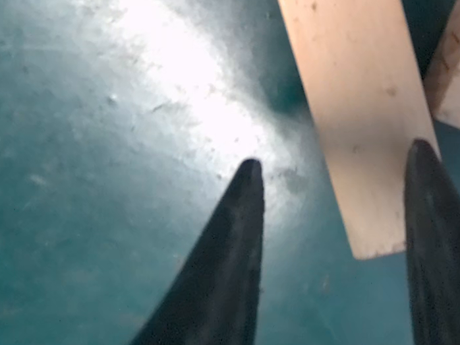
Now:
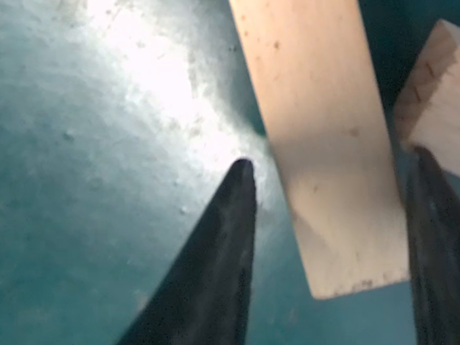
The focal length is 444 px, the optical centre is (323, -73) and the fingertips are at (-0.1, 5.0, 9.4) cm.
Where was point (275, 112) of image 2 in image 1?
[313, 72]
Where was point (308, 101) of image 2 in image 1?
[345, 60]
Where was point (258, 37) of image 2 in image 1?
out of view
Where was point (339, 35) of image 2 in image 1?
out of view
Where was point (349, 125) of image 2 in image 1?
[386, 84]
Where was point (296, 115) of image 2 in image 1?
[334, 75]
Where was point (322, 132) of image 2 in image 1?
[360, 92]
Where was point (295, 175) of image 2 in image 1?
[334, 135]
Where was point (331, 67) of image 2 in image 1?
[367, 27]
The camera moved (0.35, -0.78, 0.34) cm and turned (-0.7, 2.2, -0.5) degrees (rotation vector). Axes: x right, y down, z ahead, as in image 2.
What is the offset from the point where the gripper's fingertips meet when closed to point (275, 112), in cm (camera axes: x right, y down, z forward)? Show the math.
Same point in image 1: (313, 72)
Lens distortion: small
With the camera's turn undone = (313, 72) rotated by (0.7, -2.2, 0.5) degrees = (295, 66)
Parallax in y = 66 − 112 = -46 px
Pixels from centre = 66 − (-73) = 139 px
Depth = (focal length × move down − pixels from centre × move ahead) / parallax = (444 × (-0.78) − 139 × 0.34) / (-46) = (-346.32 − 47.26) / (-46) = -393.58 / (-46) = 8.6 cm
Right of the camera ≈ -0.9 cm
Down from the camera ≈ 3.3 cm
Offset = (right, down, depth) − fingertips = (-0.9, 3.3, 8.6) − (-0.1, 5.0, 9.4) = (-0.8, -1.7, -0.8) cm
Would the fingertips close on that exact spot? no
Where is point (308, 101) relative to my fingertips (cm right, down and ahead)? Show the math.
Same point in image 1: (345, 60)
Lens distortion: small
With the camera's turn undone = (345, 60) rotated by (0.7, -2.2, 0.5) degrees = (327, 54)
Parallax in y = 54 − 101 = -47 px
Pixels from centre = 54 − (-73) = 127 px
Depth = (focal length × move down − pixels from centre × move ahead) / parallax = (444 × (-0.78) − 127 × 0.34) / (-47) = (-346.32 − 43.18) / (-47) = -389.5 / (-47) = 8.3 cm
Right of the camera ≈ -0.3 cm
Down from the camera ≈ 3.0 cm
Offset = (right, down, depth) − fingertips = (-0.3, 3.0, 8.3) − (-0.1, 5.0, 9.4) = (-0.2, -2.0, -1.1) cm
Would the fingertips close on that exact spot? no
